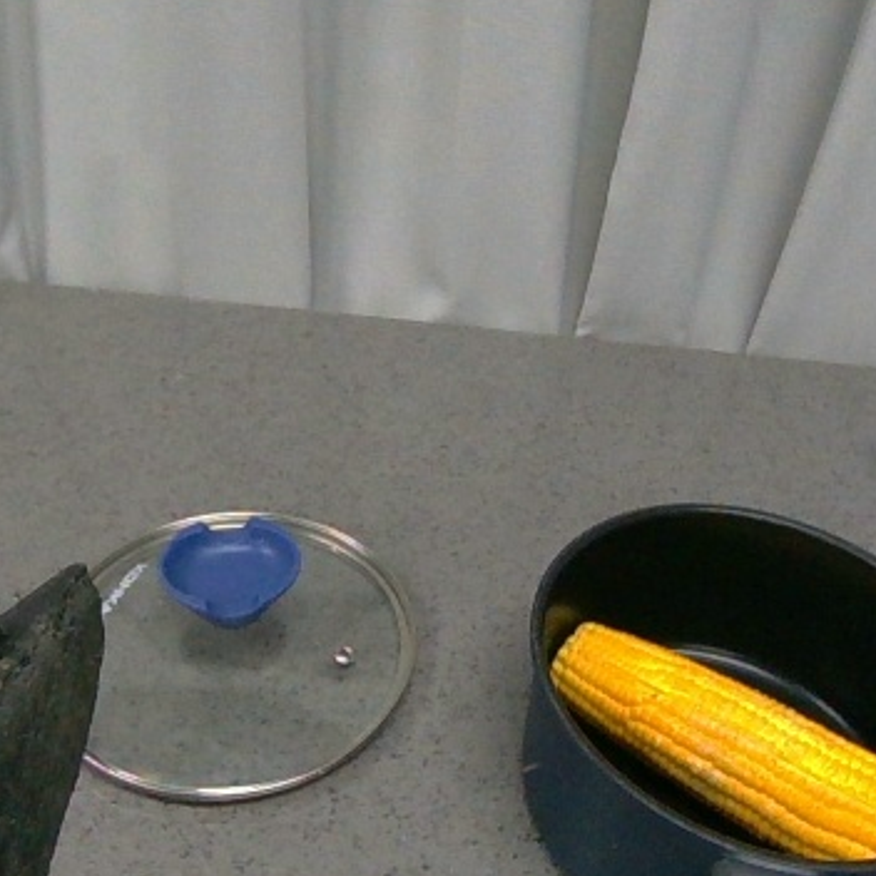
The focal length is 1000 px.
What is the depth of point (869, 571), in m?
0.405
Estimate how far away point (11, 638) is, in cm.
8.3
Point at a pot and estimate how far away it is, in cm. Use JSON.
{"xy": [770, 598], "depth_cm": 44.0}
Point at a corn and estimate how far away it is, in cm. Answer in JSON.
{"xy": [820, 797], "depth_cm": 33.3}
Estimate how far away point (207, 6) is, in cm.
62.7
